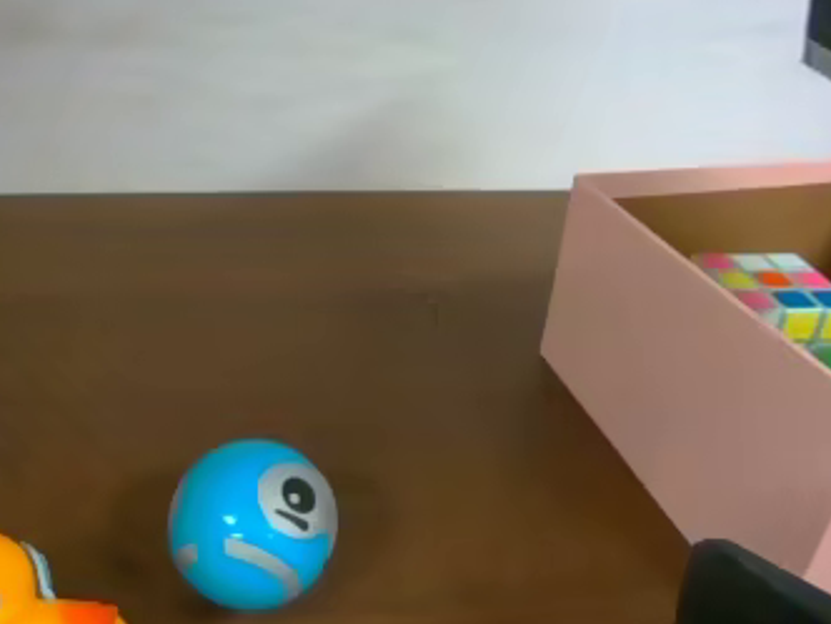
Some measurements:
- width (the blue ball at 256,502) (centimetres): 5
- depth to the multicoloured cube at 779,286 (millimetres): 381
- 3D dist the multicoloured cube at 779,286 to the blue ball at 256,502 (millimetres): 278
